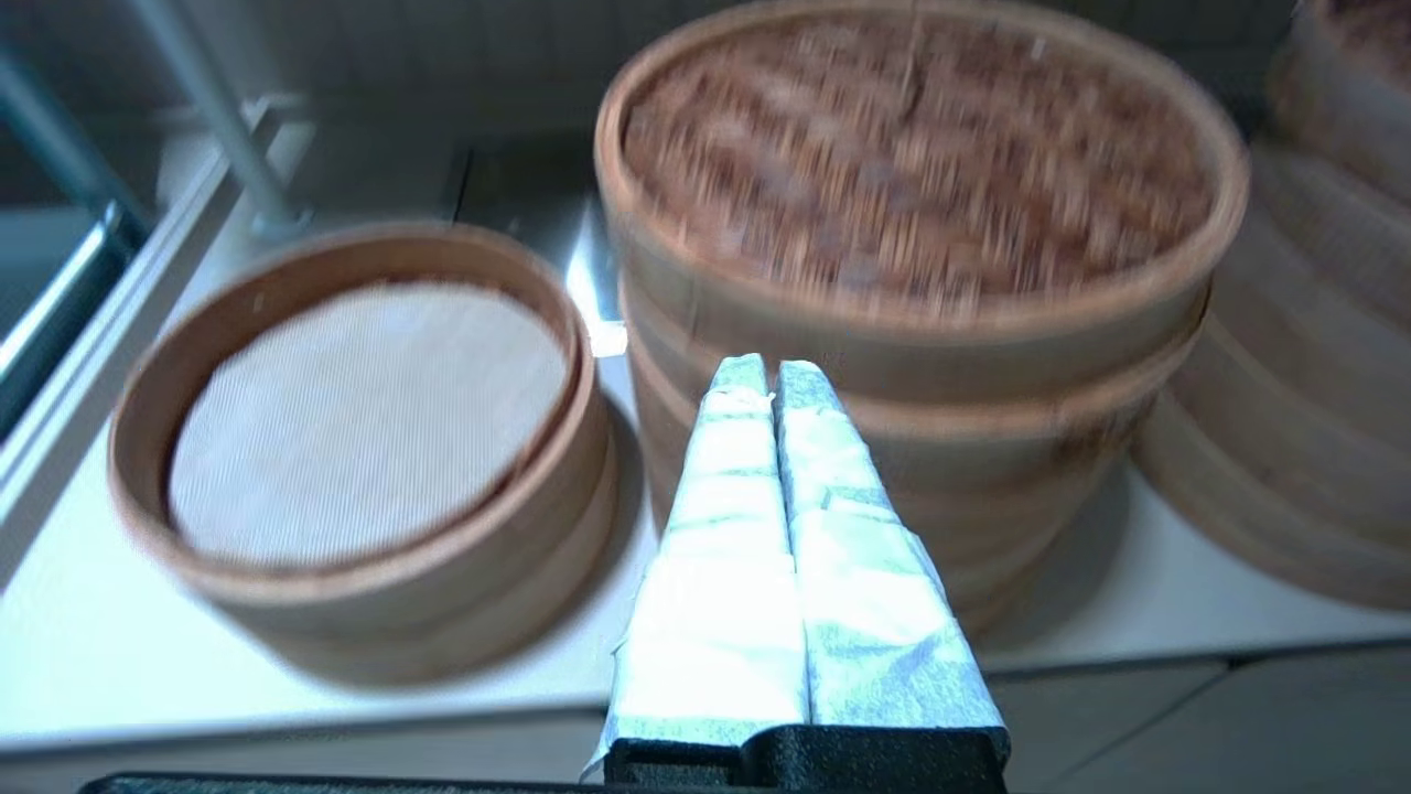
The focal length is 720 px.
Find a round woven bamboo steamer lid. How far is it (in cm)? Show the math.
Position in the image: (404, 608)
Edge pixels: (124, 521), (602, 402)
Apparent size = √((602 - 124)² + (521 - 402)²) = 493 px
True size ≈ 25.8 cm
Depth = focal length × true size / apparent size = 720 × 25.8 / 493 = 37.7 cm
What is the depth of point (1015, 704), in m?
0.504
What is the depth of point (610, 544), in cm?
50.2
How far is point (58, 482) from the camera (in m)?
0.550
